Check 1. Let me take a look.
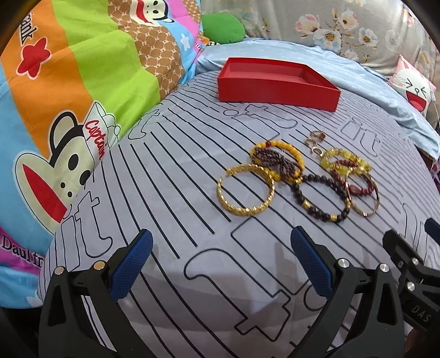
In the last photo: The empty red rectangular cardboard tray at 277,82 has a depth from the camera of 25.0 centimetres.
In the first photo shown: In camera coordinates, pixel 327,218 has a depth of 13.4 centimetres.
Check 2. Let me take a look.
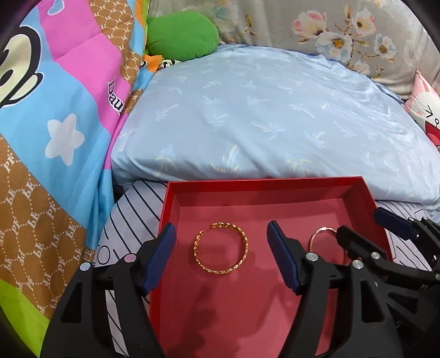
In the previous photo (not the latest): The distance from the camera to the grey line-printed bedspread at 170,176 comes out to 18.7 centimetres.
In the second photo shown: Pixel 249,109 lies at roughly 27.1 centimetres from the camera.
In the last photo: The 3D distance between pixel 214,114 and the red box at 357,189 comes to 24.2 centimetres.
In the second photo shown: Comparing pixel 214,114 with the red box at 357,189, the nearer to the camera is the red box at 357,189.
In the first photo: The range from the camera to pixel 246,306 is 9.7 centimetres.
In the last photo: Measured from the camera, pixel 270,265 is 15.6 centimetres away.
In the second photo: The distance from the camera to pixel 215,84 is 34.7 centimetres.
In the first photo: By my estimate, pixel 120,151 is 22.5 centimetres from the camera.
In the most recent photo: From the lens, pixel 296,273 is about 6.6 centimetres away.
